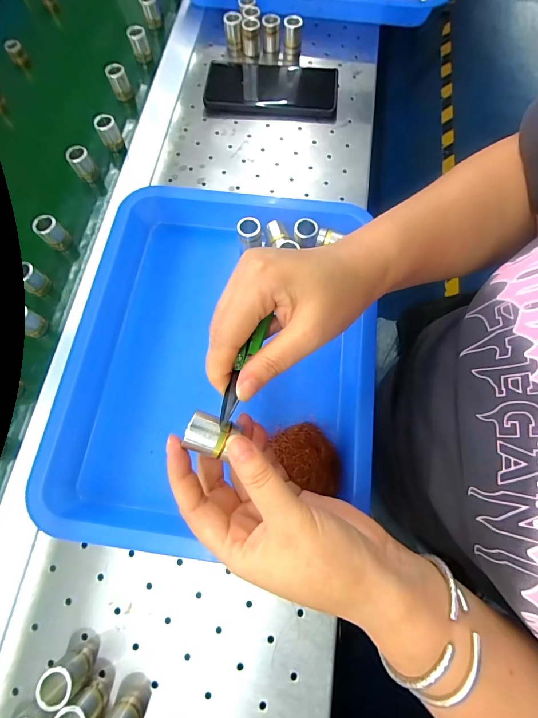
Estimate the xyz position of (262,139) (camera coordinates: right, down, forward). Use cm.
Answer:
(-0.8, -26.3, 40.9)

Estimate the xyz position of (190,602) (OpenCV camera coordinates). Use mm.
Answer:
(-61, 187, 263)

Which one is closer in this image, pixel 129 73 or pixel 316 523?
pixel 316 523

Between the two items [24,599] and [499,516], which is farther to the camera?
[24,599]

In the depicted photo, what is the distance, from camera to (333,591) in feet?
0.539

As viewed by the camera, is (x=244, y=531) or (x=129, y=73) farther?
(x=129, y=73)

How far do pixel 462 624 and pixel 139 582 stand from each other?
0.736 ft

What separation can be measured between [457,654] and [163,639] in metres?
0.202

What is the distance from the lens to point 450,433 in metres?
0.249

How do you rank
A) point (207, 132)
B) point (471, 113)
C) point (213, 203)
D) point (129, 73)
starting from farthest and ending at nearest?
1. point (471, 113)
2. point (129, 73)
3. point (207, 132)
4. point (213, 203)

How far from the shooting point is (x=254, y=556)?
17.9 centimetres

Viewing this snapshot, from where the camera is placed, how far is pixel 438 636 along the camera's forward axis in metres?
0.172

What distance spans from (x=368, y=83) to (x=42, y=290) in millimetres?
527

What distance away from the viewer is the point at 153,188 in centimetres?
34.6

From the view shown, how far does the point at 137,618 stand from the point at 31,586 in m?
0.088

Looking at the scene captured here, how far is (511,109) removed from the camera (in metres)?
1.362

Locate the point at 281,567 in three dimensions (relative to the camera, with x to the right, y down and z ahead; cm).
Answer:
(0.7, 10.5, 17.2)

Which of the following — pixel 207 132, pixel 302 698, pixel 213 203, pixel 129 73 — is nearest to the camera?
pixel 302 698

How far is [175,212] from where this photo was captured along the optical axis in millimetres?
356

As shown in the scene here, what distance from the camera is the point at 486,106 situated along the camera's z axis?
1387 millimetres

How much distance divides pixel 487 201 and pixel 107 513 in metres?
0.370

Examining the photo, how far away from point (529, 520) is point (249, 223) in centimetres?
30.8

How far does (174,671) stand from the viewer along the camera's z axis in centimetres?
24.8
